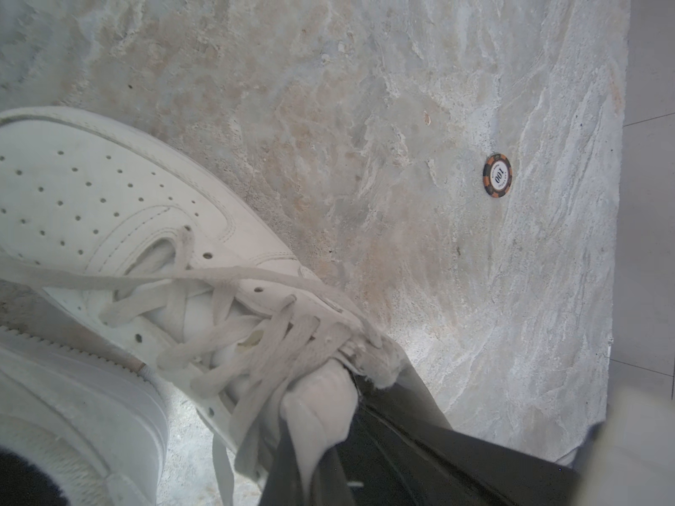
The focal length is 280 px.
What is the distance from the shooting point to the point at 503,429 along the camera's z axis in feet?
1.14

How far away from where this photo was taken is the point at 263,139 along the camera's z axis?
0.620 feet

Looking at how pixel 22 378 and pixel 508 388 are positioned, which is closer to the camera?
pixel 22 378

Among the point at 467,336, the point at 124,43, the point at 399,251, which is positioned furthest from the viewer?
the point at 467,336

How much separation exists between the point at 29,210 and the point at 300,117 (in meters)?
0.16

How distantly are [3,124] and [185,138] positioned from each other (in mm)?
80

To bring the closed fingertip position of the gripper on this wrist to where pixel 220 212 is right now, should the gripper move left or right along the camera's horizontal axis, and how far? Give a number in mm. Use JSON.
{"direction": "left", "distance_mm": 51}

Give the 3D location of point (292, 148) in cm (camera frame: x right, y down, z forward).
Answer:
(-3.3, -6.8, 20.0)

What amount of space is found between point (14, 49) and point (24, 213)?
0.254ft

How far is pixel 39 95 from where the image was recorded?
13.1 cm

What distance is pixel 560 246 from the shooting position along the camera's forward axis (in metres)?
0.38

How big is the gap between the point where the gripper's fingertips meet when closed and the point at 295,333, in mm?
29

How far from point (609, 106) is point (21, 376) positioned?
0.59 m

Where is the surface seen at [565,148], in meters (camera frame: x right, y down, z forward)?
(0.258, -0.111, 0.365)

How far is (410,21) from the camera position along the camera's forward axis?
9.65 inches

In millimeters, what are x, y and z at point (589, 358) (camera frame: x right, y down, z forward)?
(348, 139, 434)

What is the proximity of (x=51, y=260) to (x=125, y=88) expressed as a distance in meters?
0.10

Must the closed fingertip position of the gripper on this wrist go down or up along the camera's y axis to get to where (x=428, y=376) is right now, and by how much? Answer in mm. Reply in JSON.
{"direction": "down", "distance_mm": 58}

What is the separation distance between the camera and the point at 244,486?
0.642 feet

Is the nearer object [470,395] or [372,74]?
[372,74]

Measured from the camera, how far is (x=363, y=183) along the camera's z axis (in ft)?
0.76

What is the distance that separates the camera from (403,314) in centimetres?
26.1

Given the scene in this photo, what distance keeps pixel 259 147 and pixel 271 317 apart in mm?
125

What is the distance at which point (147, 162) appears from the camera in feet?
0.46

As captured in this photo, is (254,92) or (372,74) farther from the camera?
(372,74)

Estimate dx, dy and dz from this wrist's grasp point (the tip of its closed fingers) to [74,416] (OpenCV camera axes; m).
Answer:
(-0.089, 0.004, 0.002)

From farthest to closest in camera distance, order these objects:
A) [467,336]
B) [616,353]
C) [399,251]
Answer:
1. [616,353]
2. [467,336]
3. [399,251]
